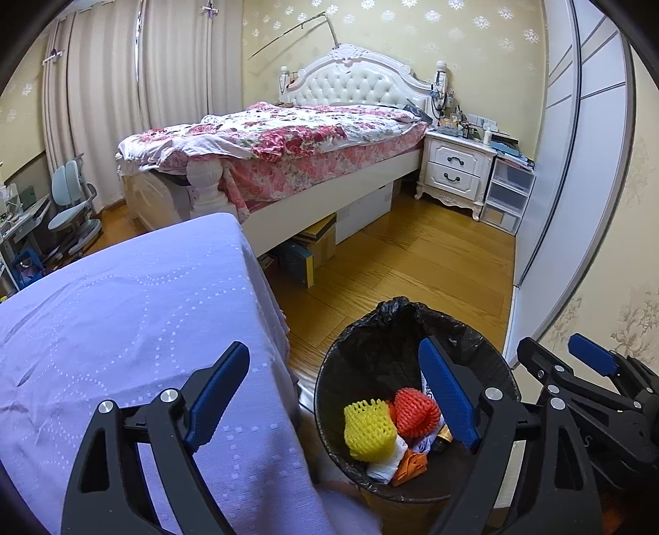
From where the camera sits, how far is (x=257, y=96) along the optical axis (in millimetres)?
2637

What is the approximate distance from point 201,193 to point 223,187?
0.059 meters

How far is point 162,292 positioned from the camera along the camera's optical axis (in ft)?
0.675

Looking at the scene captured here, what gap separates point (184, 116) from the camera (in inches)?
80.72

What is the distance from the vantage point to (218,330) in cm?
17.5

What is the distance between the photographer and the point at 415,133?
1377 millimetres

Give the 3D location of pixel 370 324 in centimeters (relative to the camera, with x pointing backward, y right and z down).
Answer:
(-34.1, 5.4, 6.5)

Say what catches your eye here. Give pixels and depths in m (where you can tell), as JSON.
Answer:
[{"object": "lilac cloth", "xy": [123, 313], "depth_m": 0.184}, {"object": "orange foam net", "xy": [414, 411]}, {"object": "desk chair", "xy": [72, 205]}, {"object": "black-lined trash bin", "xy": [370, 341], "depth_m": 0.349}, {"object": "yellow foam net", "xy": [369, 428]}]

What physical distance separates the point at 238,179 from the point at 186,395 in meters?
0.637

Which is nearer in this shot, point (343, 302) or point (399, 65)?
point (343, 302)

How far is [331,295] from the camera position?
1040 millimetres

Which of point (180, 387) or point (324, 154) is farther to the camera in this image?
point (324, 154)

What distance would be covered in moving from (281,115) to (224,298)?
142.3 centimetres

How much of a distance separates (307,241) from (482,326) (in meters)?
0.817

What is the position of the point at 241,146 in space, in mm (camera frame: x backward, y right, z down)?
(-583, -239, -350)

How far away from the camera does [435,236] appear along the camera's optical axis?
4.648 feet

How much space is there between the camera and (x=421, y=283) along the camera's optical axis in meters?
1.107

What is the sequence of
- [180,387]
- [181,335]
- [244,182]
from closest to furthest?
[180,387] → [181,335] → [244,182]
